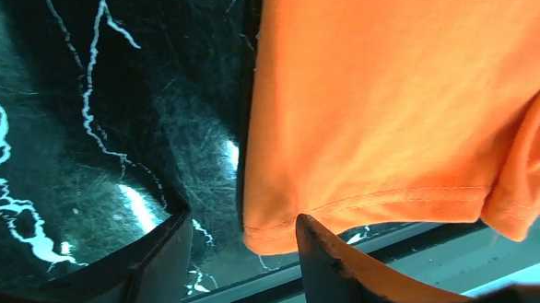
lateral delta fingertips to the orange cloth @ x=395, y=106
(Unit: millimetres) Looks like 59 millimetres right.
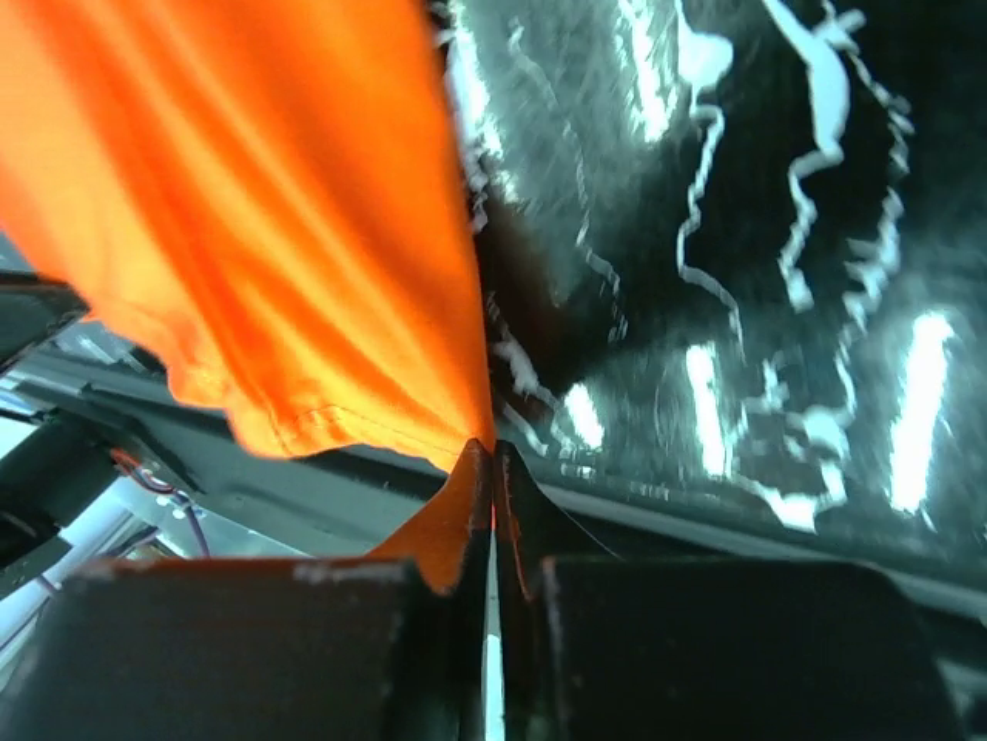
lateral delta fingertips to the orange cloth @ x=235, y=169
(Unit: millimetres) Looks like 57 millimetres left.
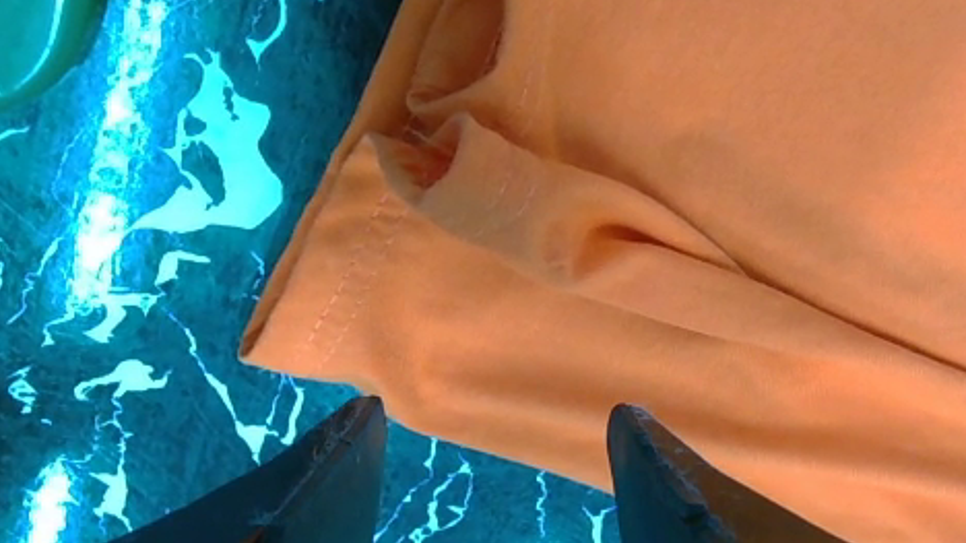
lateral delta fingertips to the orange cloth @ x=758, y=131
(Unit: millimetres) Looks like 61 millimetres right.
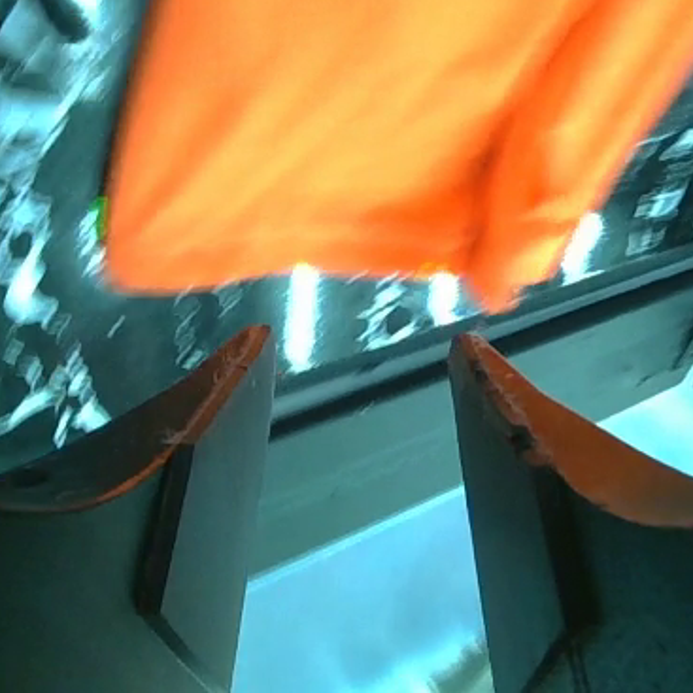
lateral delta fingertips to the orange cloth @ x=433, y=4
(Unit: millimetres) Looks like 19 millimetres right.
